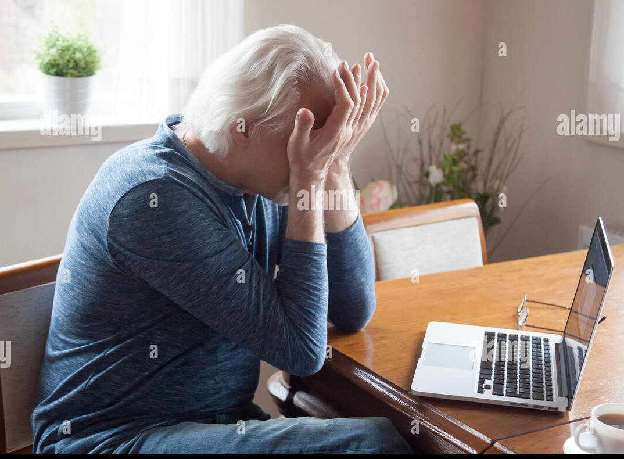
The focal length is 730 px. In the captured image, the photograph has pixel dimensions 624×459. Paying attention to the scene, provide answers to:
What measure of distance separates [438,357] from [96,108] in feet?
5.37

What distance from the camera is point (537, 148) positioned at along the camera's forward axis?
2890 mm

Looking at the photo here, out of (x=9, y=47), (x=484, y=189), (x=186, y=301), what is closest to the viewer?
(x=186, y=301)

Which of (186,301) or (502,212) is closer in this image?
(186,301)

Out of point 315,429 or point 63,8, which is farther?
point 63,8

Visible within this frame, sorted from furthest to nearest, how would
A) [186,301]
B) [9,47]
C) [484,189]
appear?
[484,189] > [9,47] > [186,301]

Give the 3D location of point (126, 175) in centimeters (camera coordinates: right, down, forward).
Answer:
(-30, -9, 118)

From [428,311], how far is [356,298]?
0.20m

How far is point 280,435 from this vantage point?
1159 millimetres

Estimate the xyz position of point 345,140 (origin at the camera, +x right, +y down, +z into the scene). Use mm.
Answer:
(58, -153, 1253)

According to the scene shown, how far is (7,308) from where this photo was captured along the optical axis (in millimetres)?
1329

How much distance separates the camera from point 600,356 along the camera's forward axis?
1278 millimetres

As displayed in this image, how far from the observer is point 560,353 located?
1269 mm

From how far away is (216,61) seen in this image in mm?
1311

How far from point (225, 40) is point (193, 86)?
18cm

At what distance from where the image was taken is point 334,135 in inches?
47.2

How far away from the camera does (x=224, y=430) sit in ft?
3.88

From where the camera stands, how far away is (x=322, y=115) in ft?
4.01

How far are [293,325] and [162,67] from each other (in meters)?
1.48

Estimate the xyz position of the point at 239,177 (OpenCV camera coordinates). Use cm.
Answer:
(-12, -9, 126)

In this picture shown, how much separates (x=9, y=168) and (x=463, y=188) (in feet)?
5.15

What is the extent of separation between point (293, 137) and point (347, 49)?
1650mm
